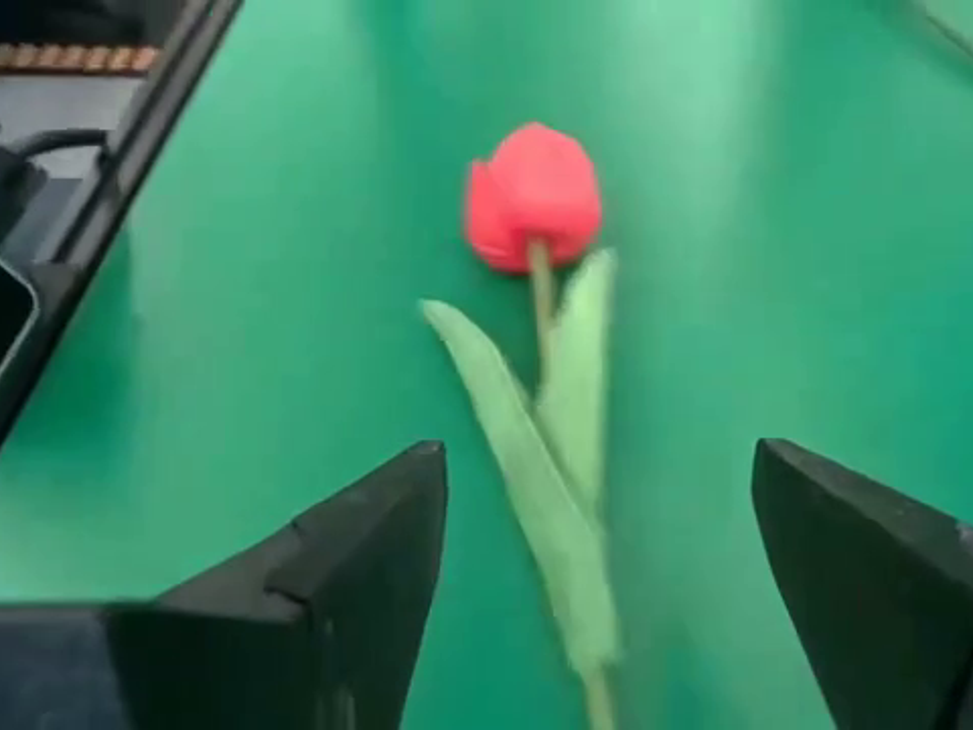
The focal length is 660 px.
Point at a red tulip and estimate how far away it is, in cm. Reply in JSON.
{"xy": [534, 193], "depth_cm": 17.8}
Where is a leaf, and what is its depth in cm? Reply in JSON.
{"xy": [562, 530], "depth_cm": 15.4}
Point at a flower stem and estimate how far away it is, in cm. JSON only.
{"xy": [540, 254], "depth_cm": 18.5}
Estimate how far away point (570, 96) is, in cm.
24.8
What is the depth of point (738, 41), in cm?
26.3
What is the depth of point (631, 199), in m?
0.218
